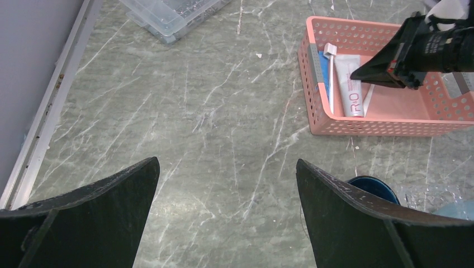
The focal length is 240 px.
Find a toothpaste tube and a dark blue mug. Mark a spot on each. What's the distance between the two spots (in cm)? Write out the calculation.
Toothpaste tube: at (347, 61), depth ≈ 48.3 cm
Dark blue mug: at (368, 183), depth ≈ 33.5 cm
Difference in the image plane ≈ 22.0 cm
Depth difference = 48.3 - 33.5 = 14.8 cm
Total distance = √(difference in the image plane² + depth difference²) = √(22.0² + 14.8²) = 26.5 cm
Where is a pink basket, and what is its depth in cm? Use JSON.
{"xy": [418, 113], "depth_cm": 49.3}
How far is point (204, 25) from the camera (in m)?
0.497
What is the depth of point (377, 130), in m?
0.425
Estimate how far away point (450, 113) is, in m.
0.453
